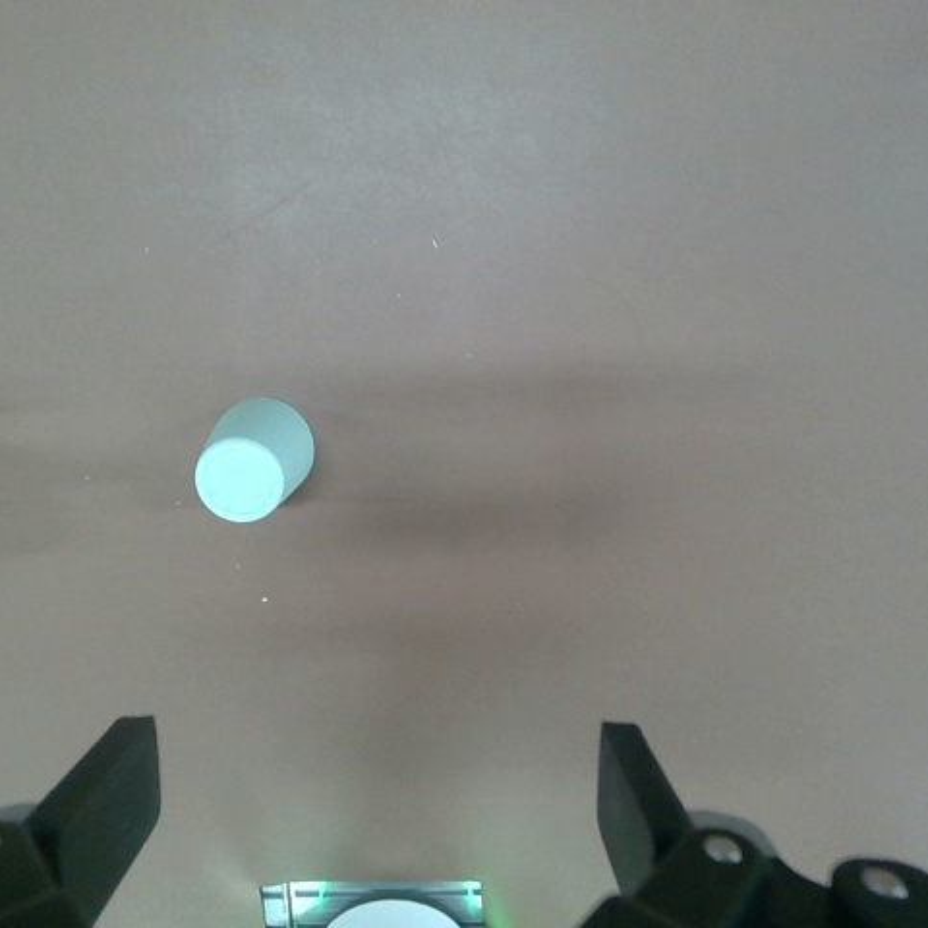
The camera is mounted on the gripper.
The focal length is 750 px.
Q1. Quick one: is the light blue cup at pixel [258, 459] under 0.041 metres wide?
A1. Nope

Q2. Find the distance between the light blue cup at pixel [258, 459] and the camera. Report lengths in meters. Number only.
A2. 0.461

